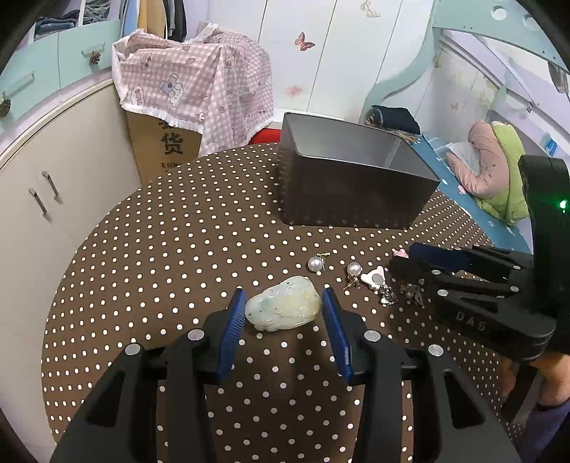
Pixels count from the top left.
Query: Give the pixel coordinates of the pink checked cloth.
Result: column 192, row 93
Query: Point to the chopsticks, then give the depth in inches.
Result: no chopsticks visible
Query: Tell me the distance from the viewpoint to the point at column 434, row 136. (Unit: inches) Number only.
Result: 52.6
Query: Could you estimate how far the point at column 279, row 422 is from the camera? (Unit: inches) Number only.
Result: 3.7
